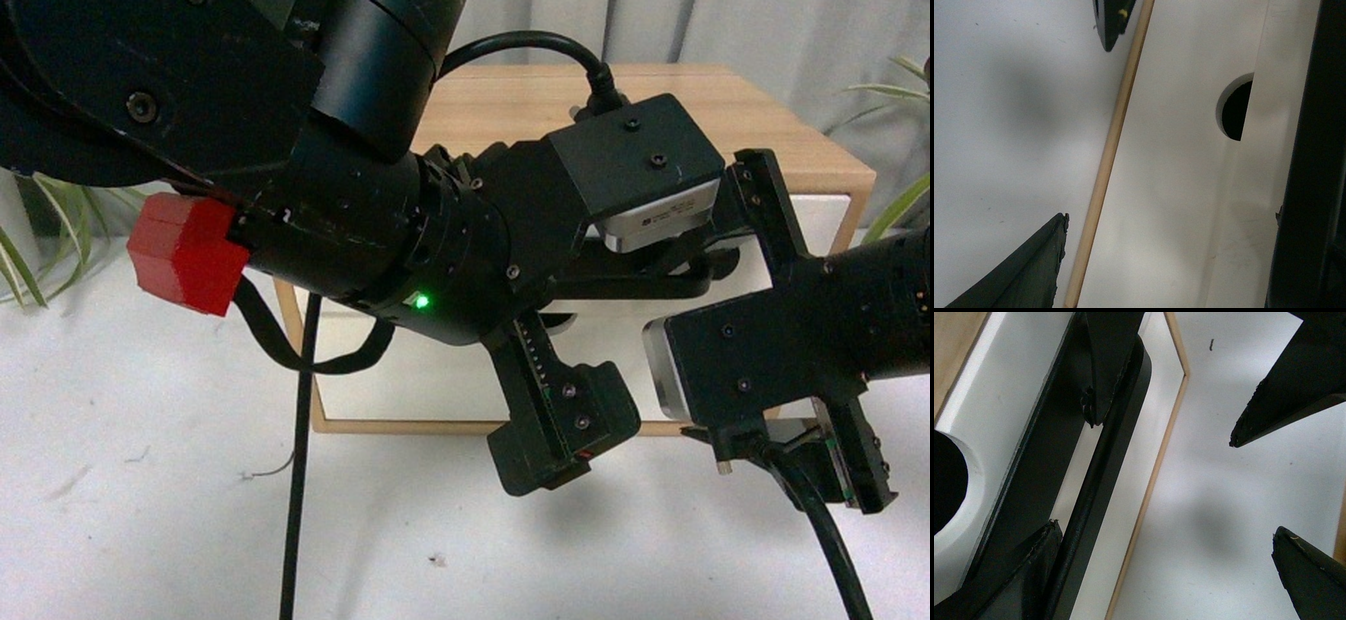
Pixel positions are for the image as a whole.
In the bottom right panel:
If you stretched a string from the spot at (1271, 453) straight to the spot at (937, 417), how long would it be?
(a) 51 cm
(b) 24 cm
b
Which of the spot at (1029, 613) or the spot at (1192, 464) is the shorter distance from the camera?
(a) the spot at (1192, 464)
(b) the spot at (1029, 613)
b
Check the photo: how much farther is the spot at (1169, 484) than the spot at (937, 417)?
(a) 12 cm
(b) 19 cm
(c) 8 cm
b
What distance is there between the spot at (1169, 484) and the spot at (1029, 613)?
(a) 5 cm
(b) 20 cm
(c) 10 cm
b
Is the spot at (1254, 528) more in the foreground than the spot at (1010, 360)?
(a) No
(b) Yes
a
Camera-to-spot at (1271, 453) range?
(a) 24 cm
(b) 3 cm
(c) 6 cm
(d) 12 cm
a
